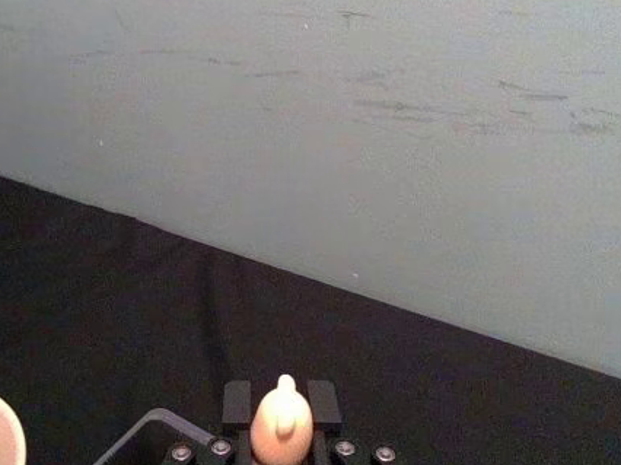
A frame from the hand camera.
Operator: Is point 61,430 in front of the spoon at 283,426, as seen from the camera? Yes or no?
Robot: No
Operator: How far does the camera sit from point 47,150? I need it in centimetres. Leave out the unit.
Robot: 61.8
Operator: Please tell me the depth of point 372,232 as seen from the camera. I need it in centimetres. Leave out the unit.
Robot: 46.1
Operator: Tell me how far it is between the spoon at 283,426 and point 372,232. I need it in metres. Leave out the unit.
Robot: 0.328
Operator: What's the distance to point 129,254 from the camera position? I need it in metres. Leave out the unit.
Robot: 0.521
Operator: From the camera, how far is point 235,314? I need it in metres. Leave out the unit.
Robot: 0.448
